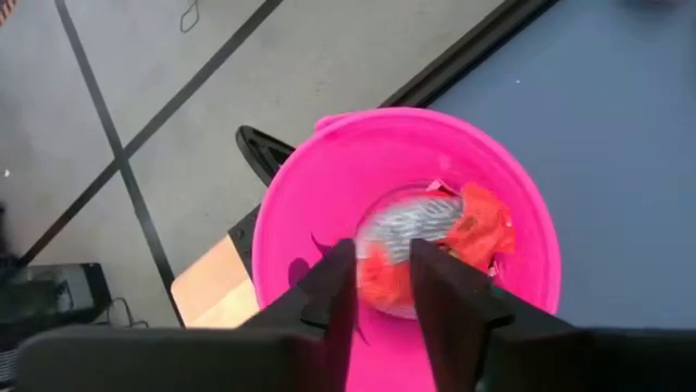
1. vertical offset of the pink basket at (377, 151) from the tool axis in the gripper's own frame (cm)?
up 1.2
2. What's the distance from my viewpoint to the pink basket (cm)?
20.3
